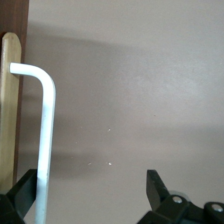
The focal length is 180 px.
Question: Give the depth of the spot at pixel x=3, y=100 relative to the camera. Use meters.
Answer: 0.121 m

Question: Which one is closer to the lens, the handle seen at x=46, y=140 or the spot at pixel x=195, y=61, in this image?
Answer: The handle seen at x=46, y=140

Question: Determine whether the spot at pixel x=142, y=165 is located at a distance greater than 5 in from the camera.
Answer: Yep

